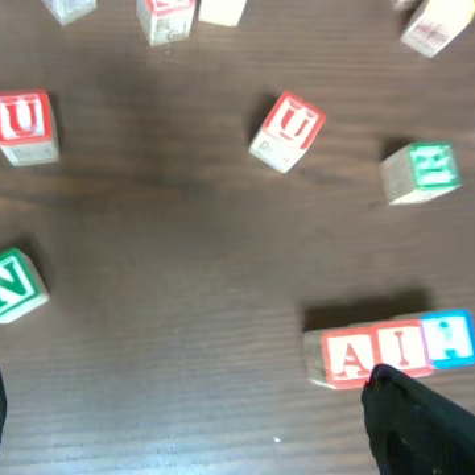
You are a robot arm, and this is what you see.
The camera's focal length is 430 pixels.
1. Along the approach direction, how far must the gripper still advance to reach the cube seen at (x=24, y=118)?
About 6.9in
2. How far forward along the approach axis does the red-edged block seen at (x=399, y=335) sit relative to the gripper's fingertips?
About 4.8in
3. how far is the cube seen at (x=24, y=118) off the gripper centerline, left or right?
3.4in left
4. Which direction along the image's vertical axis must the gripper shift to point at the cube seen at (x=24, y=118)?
Up
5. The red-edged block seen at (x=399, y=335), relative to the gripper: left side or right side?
Right
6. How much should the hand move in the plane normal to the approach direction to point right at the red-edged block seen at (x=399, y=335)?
4.9in right and 3.3in down
